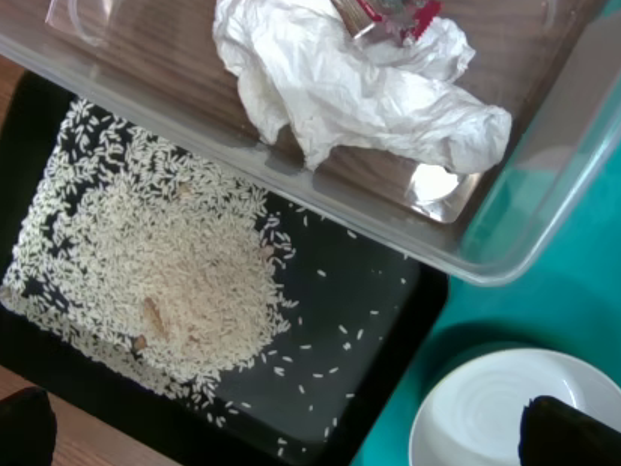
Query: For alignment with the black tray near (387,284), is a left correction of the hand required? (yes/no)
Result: no
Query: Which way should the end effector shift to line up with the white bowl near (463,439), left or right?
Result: That's right.
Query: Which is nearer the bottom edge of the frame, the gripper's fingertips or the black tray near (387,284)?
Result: The gripper's fingertips are closer to the bottom edge than the black tray near (387,284).
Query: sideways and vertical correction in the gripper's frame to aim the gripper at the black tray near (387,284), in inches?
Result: Shift 2.4 inches to the right and 3.3 inches down.
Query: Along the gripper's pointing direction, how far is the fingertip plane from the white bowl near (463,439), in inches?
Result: Approx. 5.7 inches.
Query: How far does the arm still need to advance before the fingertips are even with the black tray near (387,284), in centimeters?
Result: It's 19.0 centimeters.
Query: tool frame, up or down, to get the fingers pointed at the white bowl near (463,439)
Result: For pointing at the white bowl near (463,439), the required vertical shift in the tool frame is down.
